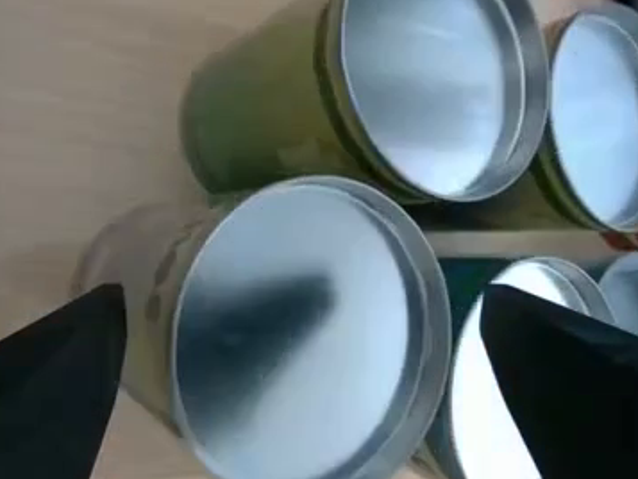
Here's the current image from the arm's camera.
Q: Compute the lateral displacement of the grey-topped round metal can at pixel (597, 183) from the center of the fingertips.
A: Just about 0.085m to the right.
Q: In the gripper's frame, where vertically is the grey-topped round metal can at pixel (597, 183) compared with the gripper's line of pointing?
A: A correction of 0.004m up.
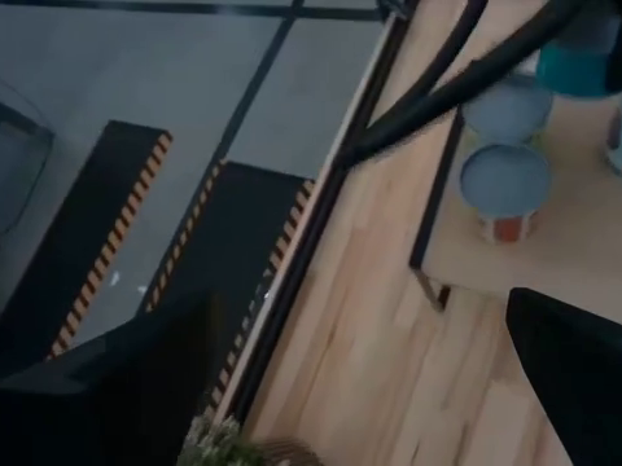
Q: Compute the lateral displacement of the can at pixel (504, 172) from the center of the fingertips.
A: Just about 0.114m to the right.
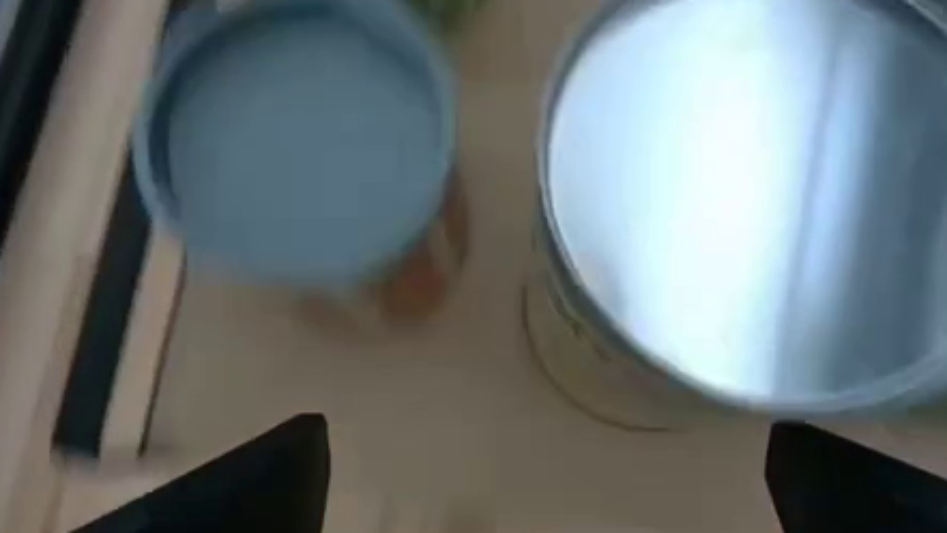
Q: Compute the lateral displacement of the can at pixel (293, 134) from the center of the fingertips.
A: Just about 0.053m to the left.
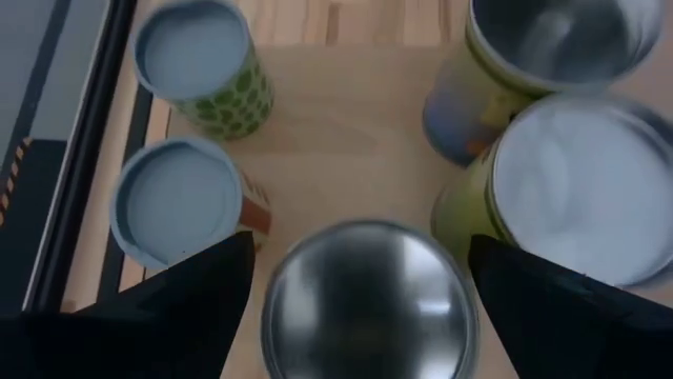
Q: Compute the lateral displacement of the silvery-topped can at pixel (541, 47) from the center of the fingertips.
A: Just about 0.064m to the right.
